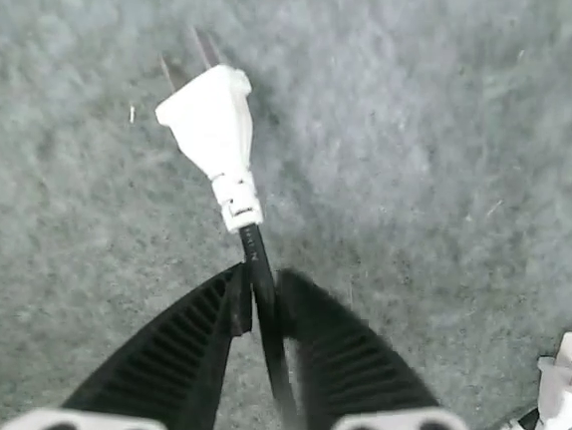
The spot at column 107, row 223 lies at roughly 0.140 m from the camera.
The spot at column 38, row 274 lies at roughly 0.142 m from the camera.
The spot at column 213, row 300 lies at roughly 0.113 m from the camera.
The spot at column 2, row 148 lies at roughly 0.128 m from the camera.
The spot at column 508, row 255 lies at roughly 0.165 m from the camera.
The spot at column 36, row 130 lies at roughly 0.128 m from the camera.
